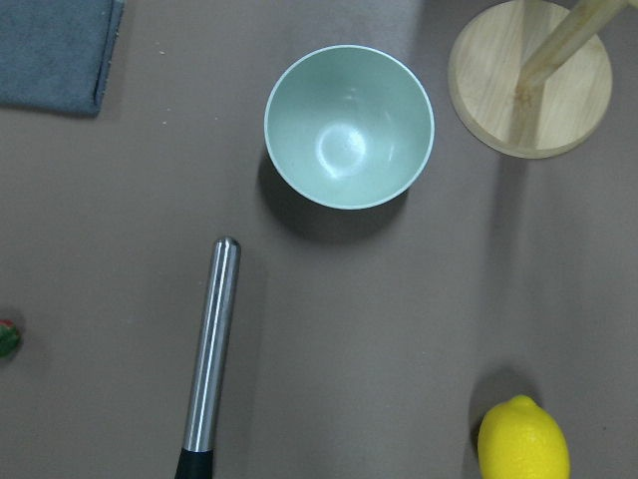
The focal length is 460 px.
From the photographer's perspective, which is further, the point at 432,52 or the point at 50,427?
the point at 432,52

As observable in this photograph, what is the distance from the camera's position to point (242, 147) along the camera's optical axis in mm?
416

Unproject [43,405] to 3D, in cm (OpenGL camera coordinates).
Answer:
(-23.3, -14.1, -38.6)

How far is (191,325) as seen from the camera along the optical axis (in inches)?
15.57

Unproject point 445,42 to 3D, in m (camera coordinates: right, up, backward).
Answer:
(0.117, 0.183, -0.430)

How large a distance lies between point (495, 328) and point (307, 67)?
0.271 m

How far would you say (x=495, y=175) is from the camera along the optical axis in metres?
0.414

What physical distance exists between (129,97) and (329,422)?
33.9 centimetres

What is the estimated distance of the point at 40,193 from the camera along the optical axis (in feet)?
1.342

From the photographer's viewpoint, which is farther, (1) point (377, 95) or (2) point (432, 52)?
(2) point (432, 52)

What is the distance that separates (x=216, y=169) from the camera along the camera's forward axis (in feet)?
1.356

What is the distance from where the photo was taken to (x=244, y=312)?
1.303 feet

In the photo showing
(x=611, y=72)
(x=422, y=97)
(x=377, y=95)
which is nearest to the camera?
(x=422, y=97)

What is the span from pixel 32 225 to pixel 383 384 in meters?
0.336

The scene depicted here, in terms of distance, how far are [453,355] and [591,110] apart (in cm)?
25.2

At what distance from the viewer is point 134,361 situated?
392mm

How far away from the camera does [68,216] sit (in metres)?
0.407

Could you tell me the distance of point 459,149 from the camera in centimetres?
41.7

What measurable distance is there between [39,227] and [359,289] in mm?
287

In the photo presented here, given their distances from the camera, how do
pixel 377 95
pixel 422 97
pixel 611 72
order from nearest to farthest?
1. pixel 422 97
2. pixel 377 95
3. pixel 611 72

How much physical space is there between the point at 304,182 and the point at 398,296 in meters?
0.128

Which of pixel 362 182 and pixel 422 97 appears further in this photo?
pixel 362 182

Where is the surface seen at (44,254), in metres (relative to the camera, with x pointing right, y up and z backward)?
(-0.241, -0.015, -0.402)
